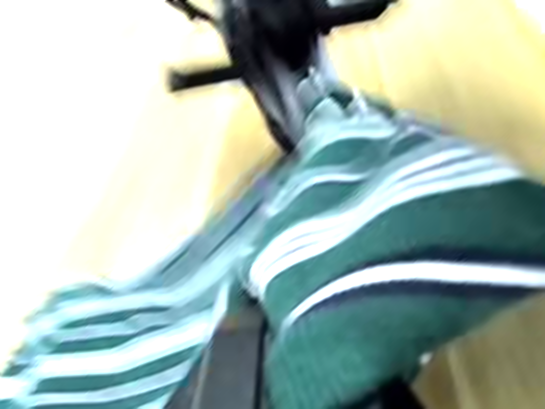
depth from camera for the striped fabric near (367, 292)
6.2 centimetres

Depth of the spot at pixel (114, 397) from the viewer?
19.2 centimetres

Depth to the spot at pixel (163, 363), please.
19.7 centimetres

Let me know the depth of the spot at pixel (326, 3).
25.0 centimetres

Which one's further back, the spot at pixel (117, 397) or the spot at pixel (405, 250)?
the spot at pixel (117, 397)

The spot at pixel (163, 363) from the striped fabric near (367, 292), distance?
15.8 centimetres

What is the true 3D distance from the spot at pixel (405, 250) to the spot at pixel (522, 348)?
13.3 centimetres

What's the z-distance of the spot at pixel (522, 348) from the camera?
16.7 centimetres

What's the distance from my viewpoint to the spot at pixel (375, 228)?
6.8 centimetres

